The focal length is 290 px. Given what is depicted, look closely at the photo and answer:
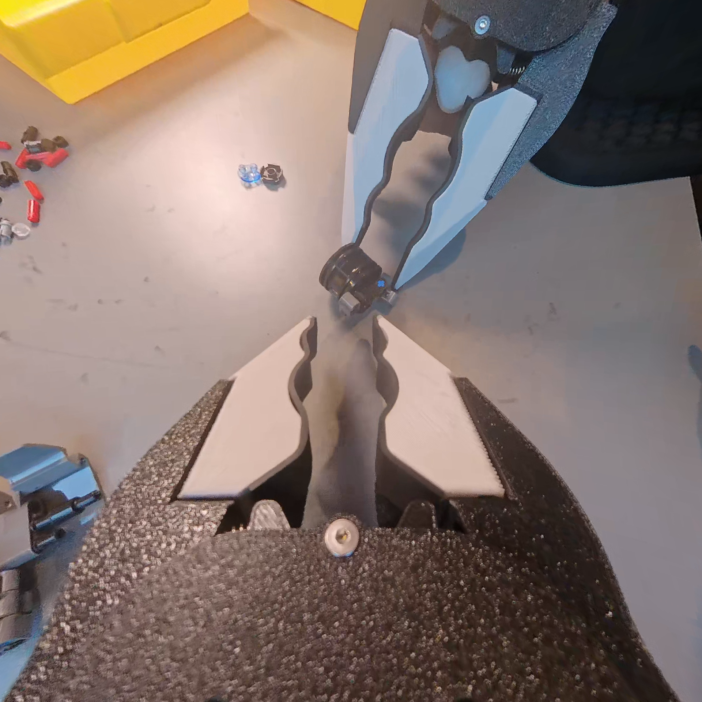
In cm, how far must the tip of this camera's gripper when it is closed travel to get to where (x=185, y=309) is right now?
10.0

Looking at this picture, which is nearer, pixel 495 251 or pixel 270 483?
pixel 270 483

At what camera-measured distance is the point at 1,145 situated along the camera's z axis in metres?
0.20

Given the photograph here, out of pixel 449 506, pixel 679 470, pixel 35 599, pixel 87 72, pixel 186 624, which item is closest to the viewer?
pixel 186 624

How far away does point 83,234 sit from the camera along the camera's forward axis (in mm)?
186

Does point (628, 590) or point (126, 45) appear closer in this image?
point (628, 590)

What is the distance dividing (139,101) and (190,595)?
12.99 inches

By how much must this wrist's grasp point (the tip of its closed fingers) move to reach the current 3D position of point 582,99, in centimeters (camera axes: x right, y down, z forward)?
(17.7, -17.7, 7.2)

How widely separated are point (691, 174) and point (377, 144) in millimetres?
272

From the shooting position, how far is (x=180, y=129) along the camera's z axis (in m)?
0.22

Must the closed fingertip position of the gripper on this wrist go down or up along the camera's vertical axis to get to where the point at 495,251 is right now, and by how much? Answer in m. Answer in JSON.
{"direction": "up", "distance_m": 0.053}

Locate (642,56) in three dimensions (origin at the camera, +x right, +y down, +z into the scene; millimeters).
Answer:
(206, -208, 208)

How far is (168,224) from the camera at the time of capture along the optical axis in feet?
0.63

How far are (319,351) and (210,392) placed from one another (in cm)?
8.4

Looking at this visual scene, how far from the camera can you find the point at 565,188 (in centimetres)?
22.2

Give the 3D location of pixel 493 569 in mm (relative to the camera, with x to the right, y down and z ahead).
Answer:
(23, 36, 48)

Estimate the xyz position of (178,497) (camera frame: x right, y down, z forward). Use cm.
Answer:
(-3.6, 3.1, 6.2)

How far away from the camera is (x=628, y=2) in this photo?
0.626ft

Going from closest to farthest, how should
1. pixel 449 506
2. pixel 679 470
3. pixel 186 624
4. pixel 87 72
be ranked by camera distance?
pixel 186 624, pixel 449 506, pixel 679 470, pixel 87 72

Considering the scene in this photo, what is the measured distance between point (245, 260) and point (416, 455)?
164 mm

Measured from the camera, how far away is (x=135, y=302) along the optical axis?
173 mm

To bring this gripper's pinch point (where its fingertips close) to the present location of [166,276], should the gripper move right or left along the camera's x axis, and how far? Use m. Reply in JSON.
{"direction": "left", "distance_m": 0.112}

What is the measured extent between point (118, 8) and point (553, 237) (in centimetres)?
33.4

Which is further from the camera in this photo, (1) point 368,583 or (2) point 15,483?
(2) point 15,483

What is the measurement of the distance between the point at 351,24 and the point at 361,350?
1.058 feet

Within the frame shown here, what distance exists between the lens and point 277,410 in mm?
83

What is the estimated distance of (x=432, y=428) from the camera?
79mm
